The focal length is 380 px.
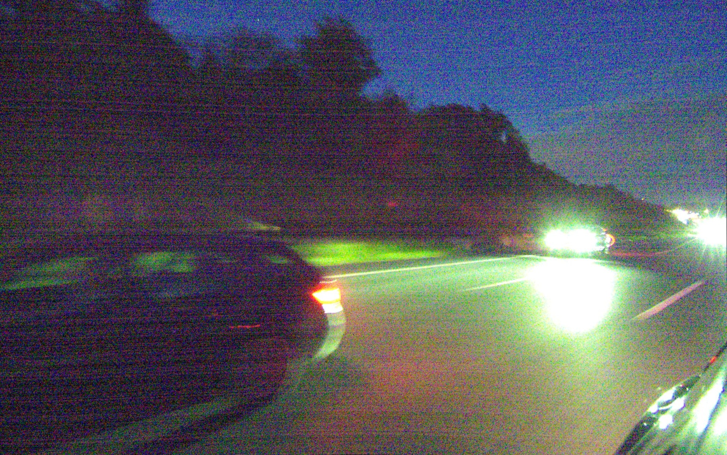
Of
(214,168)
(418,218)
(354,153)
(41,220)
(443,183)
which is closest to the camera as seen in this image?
(41,220)

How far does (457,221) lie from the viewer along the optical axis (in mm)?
28539

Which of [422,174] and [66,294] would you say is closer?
[66,294]

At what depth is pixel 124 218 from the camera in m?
14.4

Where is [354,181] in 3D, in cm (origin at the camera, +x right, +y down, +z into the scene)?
(-30, -273, 2584)

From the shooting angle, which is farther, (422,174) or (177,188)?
(422,174)

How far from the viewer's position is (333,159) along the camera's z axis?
3116 cm

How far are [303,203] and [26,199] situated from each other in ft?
37.5

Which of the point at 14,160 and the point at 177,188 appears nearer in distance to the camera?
the point at 14,160

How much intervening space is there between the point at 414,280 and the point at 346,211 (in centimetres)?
1186

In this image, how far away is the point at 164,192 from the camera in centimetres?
1650

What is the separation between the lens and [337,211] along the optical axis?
2181 centimetres

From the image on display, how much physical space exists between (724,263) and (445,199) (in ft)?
58.9

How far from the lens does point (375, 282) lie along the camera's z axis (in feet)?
33.1

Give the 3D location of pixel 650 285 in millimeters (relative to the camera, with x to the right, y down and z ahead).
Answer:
(7369, 1513, 9489)

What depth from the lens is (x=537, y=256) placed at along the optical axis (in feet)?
61.7

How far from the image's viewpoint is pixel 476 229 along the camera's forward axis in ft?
93.7

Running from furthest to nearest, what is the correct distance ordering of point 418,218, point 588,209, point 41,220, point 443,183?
point 588,209, point 443,183, point 418,218, point 41,220

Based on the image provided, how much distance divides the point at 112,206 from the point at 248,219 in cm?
542

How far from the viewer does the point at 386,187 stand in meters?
27.8

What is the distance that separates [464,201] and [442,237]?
32.1ft

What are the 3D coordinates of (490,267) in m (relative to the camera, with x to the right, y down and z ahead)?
(4.86, 1.55, 13.87)

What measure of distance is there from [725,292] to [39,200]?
66.2ft
